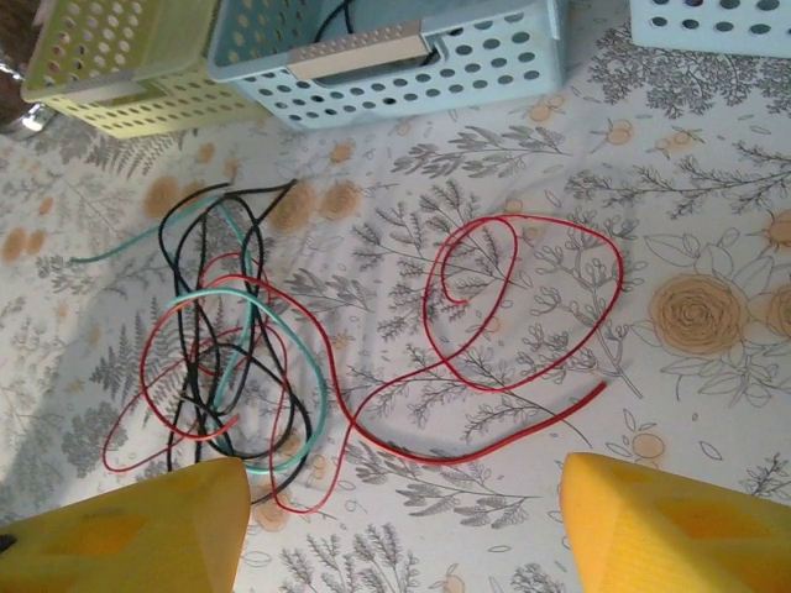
Prompt: Side offset from my fingertips to the light blue basket at x=750, y=27?
Response: Right 6.5in.

Prompt: Determine, in the wrist camera frame, whether the TCP must shift up or down to point straight at the yellow basket at x=94, y=83.
Response: Up.

Prompt: For alignment with the yellow basket at x=94, y=83, is a rightward move of the end effector required? (Y/N)
Response: N.

Prompt: Homework: given the wrist camera view, must the robot's hand move up or down to point directly at the light blue basket at x=750, y=27?
Response: Up.

